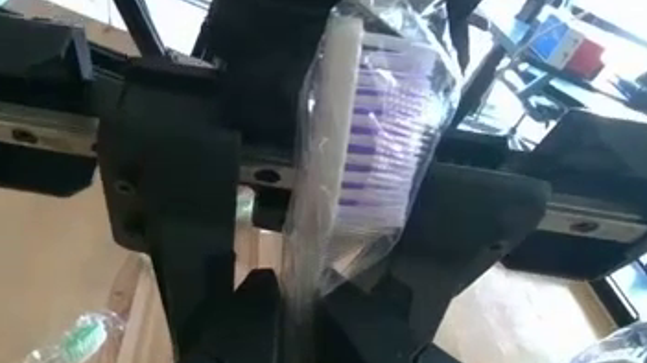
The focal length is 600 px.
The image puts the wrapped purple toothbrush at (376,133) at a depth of 0.10 m.
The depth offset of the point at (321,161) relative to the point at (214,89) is -0.04 m.
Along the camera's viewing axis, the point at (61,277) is 0.36 m out.
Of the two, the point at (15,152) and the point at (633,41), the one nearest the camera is the point at (15,152).
